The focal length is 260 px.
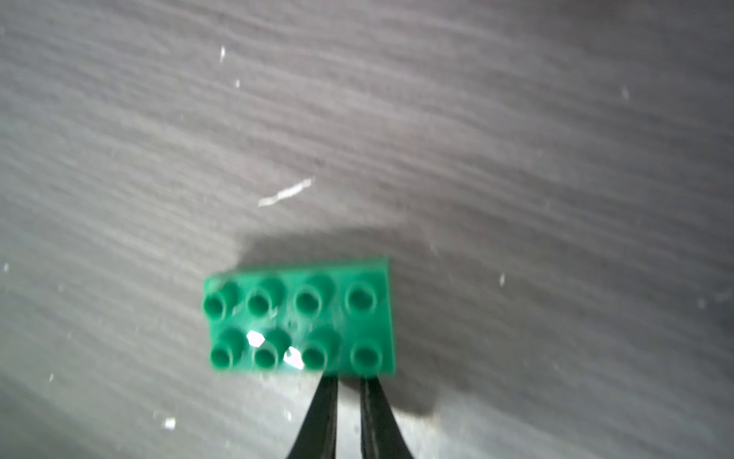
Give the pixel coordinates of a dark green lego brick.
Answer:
(300, 318)

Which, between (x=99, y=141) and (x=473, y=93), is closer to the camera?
(x=473, y=93)

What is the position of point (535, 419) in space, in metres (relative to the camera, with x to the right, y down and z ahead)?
(0.063, 0.060, 0.089)

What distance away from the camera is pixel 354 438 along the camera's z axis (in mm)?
103

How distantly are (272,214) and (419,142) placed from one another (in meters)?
0.060

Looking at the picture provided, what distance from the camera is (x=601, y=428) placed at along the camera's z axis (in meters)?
0.085

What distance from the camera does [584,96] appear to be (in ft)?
0.257

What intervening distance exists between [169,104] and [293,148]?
5.7 cm

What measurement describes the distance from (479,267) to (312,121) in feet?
0.253

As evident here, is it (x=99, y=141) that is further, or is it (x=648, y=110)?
(x=99, y=141)

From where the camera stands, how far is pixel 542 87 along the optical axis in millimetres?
80

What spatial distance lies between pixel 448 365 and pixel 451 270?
0.033m

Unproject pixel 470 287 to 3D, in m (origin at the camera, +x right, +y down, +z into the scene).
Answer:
(0.041, 0.018, 0.090)

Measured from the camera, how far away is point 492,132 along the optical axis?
84mm

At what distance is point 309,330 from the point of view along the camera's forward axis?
0.269ft

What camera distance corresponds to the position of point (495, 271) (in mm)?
88

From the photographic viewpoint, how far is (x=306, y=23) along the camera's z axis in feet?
0.305
